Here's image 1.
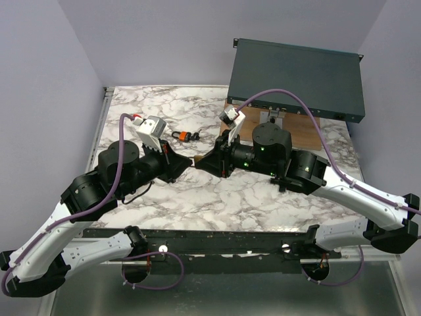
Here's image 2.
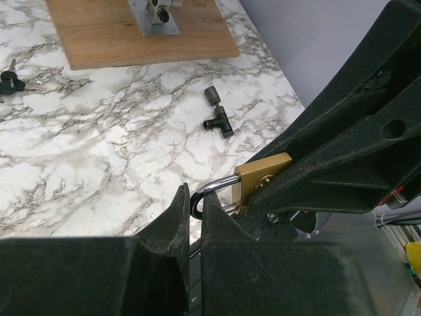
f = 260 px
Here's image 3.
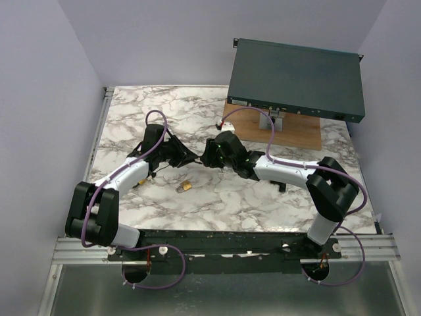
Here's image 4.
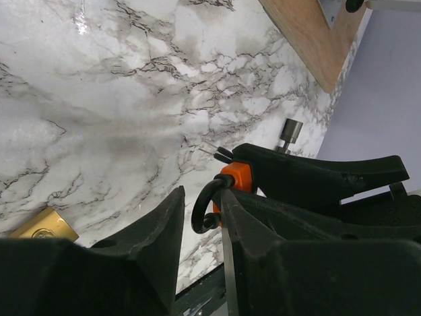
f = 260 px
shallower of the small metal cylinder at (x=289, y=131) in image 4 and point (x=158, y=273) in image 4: point (x=158, y=273) in image 4
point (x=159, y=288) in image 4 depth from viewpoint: 77 millimetres
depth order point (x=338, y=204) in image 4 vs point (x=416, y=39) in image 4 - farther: point (x=416, y=39) in image 4
